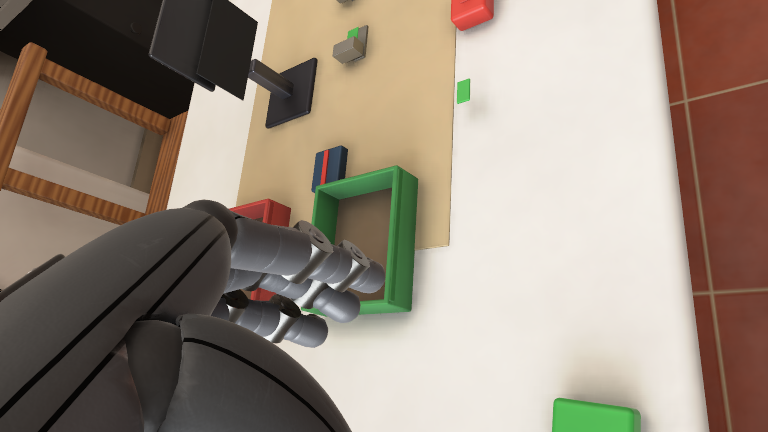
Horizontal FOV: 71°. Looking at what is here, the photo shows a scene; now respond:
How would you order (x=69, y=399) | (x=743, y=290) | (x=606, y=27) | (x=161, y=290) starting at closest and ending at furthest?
(x=69, y=399) → (x=161, y=290) → (x=606, y=27) → (x=743, y=290)

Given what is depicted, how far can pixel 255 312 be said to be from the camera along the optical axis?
0.168m

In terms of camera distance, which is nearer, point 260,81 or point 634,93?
point 634,93

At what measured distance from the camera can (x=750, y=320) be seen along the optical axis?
1.050 m

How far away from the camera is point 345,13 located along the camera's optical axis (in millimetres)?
847

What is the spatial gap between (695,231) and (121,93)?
92.73 inches

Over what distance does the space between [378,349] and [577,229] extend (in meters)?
0.252

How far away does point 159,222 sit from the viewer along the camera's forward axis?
0.329 feet

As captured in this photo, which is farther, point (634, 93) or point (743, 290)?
point (743, 290)

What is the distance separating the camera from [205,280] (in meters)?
0.096

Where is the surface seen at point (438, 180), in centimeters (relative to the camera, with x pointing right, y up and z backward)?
(6.3, 4.1, -62.8)

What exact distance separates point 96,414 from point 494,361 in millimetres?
490

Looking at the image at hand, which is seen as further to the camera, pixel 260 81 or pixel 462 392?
pixel 260 81

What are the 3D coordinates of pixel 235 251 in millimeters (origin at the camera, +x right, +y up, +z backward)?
(-34, -8, -124)

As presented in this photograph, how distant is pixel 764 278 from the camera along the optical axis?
1.057 m

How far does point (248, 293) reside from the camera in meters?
0.772

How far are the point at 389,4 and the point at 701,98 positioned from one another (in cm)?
84.7

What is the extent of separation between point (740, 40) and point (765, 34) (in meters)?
0.046

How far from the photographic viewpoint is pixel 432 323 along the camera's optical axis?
574 mm

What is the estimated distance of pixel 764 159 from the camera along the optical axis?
112.1 cm

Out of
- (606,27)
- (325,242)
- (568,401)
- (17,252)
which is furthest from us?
(17,252)

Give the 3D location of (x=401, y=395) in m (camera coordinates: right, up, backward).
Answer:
(0.018, -0.189, -0.570)
